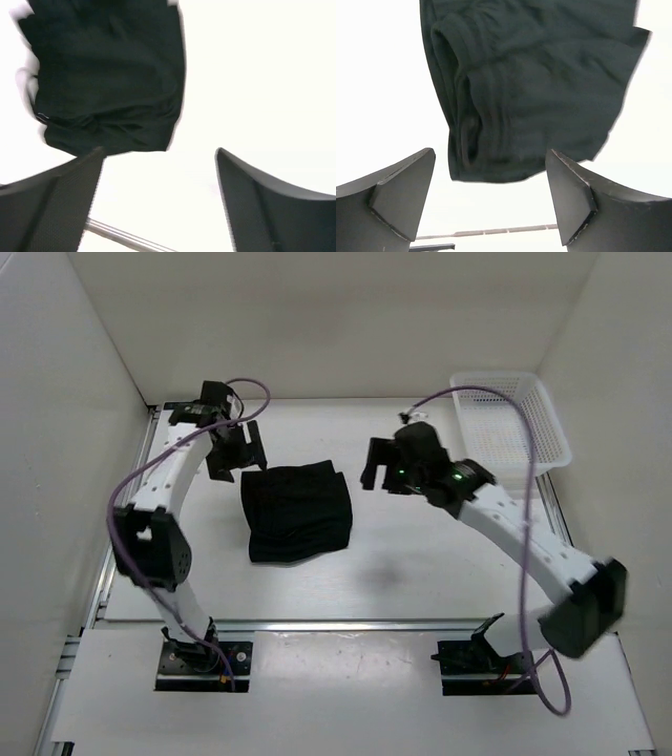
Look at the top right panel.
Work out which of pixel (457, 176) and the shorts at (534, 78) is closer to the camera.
The shorts at (534, 78).
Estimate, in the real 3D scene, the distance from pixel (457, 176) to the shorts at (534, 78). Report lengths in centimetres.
18.8cm.
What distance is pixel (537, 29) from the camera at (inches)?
9.7in.
